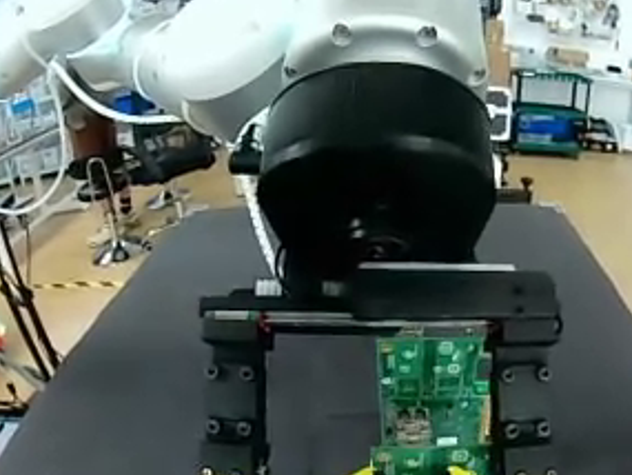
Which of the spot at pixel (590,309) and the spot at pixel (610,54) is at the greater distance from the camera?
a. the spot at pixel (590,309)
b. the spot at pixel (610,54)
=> b
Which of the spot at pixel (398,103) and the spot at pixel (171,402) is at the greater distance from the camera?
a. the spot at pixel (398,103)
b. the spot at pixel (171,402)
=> b
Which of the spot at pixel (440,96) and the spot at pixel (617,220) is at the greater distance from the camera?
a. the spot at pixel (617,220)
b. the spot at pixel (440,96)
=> a
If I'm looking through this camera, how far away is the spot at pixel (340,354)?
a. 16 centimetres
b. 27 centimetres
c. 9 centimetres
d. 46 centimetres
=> d
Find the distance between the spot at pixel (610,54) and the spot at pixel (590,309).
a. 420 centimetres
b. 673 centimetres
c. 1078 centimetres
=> a
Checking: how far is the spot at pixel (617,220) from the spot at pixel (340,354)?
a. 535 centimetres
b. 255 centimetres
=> b
